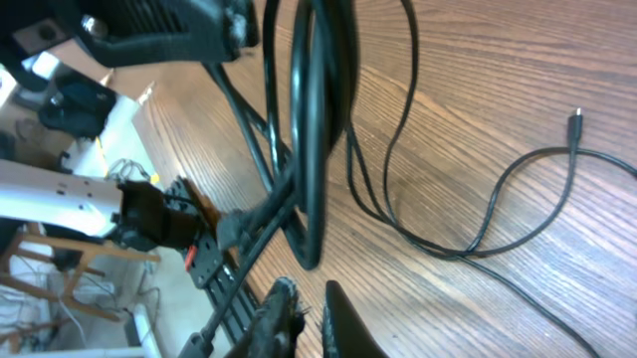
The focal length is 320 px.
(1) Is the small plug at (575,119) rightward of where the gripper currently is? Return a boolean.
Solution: True
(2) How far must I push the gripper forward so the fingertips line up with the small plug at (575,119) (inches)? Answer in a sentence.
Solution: Ignoring sideways offset, the small plug at (575,119) is ahead of the fingertips along the gripper's pointing direction by 9.8 inches.
